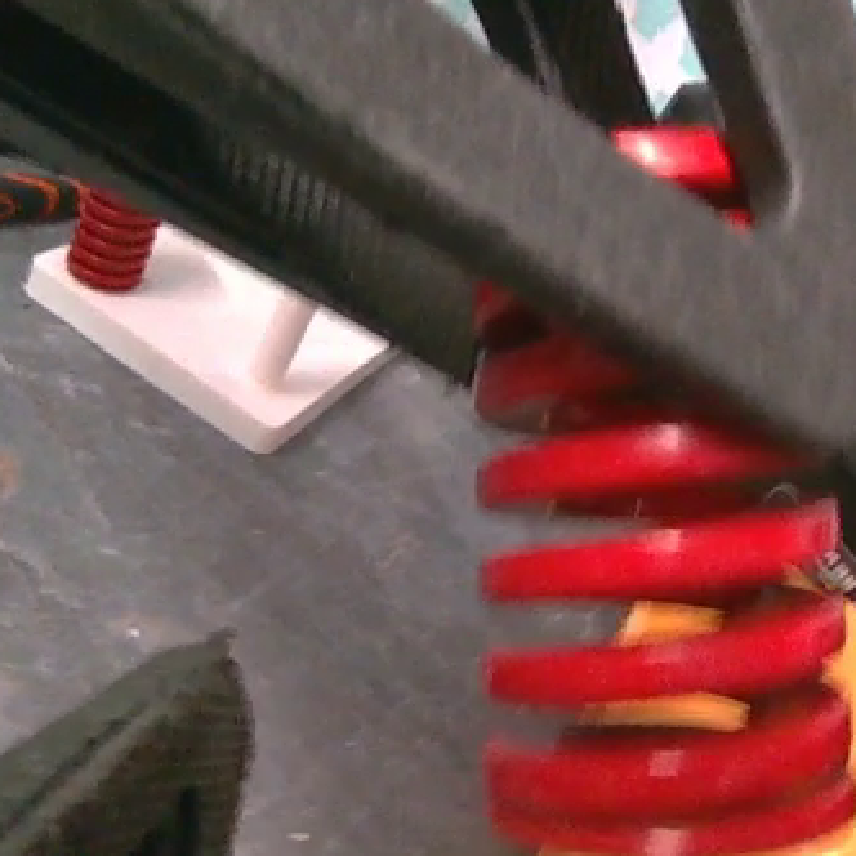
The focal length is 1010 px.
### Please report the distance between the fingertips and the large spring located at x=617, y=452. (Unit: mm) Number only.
33

